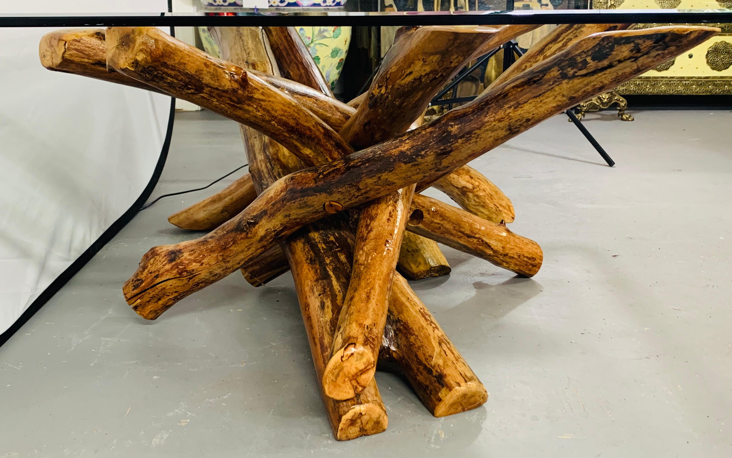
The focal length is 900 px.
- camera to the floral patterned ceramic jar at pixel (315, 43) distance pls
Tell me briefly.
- The floral patterned ceramic jar at pixel (315, 43) sits about 2.98 meters away.
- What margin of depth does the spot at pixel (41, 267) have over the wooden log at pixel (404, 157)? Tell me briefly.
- Depth difference is 0.25 meters.
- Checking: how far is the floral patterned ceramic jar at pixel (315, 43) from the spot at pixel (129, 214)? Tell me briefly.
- Best guess: 1.10 meters.
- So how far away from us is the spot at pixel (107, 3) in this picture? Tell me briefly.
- It's 1.96 meters away.
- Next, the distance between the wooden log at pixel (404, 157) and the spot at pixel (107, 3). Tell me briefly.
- 0.85 meters or so.
